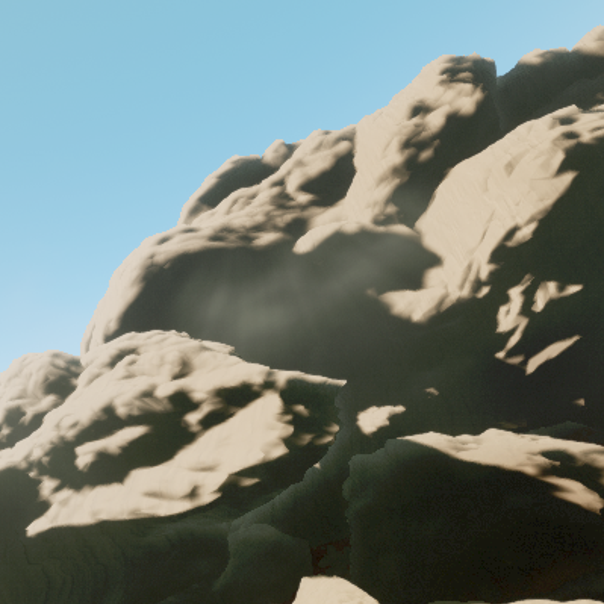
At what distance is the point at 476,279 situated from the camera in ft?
220

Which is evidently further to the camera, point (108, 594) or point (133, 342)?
point (133, 342)

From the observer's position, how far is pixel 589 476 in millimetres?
32326

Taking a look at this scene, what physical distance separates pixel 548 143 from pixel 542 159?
9.30 feet

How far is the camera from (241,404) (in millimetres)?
32039

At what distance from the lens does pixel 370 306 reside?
246 ft

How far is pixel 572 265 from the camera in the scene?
61.2m

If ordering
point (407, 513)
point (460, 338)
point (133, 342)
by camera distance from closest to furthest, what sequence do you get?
point (407, 513) → point (133, 342) → point (460, 338)

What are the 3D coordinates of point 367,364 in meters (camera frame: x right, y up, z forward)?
(9.07, -9.06, 68.00)

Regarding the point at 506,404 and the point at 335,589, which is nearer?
the point at 335,589

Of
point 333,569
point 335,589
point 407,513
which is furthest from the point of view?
point 333,569

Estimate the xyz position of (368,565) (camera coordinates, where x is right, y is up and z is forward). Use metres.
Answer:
(4.64, -18.56, 32.62)

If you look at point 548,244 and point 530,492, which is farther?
point 548,244

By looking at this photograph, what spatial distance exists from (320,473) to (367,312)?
29373mm

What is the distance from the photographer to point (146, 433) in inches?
1228

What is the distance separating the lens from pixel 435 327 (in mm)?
70040

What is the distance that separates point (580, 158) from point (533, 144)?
633 cm

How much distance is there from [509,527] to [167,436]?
22.2 metres

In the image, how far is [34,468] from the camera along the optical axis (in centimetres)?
3402

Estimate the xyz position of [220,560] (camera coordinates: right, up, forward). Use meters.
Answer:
(-5.47, -17.35, 30.74)

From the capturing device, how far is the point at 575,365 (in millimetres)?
60357

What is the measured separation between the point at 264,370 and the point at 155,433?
8396 millimetres

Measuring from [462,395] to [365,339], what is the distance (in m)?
16.4
